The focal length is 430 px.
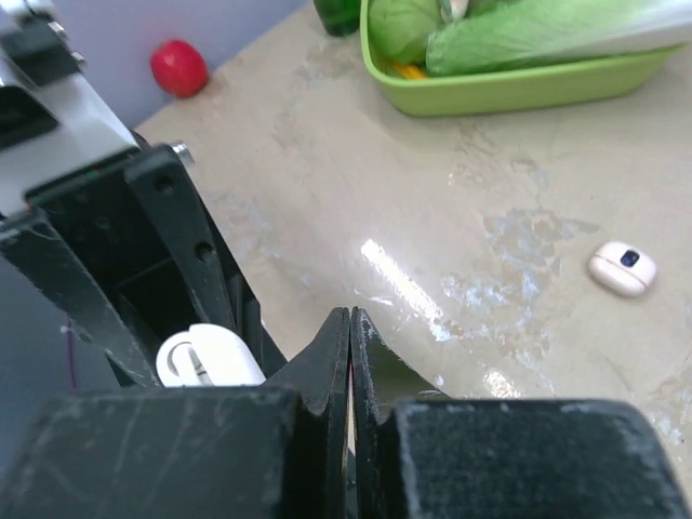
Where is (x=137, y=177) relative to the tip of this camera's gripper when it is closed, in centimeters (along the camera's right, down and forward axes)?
(-8.4, -5.3, 1.7)

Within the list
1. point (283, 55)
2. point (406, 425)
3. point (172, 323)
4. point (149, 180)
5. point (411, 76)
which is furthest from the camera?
point (283, 55)

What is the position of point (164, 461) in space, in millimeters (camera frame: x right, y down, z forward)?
(-14, 14, 30)

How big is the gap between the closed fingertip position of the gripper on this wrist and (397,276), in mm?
317

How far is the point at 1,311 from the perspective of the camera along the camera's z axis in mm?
558

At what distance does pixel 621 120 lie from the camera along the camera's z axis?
479mm

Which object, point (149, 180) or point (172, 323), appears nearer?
point (149, 180)

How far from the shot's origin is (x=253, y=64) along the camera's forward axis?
65.7 centimetres

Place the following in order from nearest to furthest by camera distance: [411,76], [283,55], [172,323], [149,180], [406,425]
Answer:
[406,425] < [149,180] < [172,323] < [411,76] < [283,55]

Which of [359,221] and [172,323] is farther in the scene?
[359,221]

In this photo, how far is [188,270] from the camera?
181 millimetres

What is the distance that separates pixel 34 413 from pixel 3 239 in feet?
1.474

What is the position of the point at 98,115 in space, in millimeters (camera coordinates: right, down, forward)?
(-105, -62, 172)

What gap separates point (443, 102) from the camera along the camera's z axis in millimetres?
493

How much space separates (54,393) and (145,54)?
48.5 centimetres

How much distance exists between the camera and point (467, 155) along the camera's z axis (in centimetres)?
50.5

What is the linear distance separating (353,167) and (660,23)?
0.332 m

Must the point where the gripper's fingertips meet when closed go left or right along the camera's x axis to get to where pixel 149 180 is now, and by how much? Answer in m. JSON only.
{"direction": "left", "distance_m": 0.080}

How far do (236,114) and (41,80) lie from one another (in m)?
0.506

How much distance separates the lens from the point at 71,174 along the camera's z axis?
0.175 metres

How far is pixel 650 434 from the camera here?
32 mm

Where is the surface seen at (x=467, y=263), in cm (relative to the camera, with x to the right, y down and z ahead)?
(12.0, -0.3, 45.1)

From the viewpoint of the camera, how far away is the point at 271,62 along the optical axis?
2.133 ft

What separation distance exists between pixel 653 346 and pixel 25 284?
742mm

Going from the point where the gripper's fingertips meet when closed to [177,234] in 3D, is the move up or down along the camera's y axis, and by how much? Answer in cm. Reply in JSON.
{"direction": "up", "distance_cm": 3.1}

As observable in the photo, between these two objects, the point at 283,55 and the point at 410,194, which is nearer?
the point at 410,194

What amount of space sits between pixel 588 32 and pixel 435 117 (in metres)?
0.184
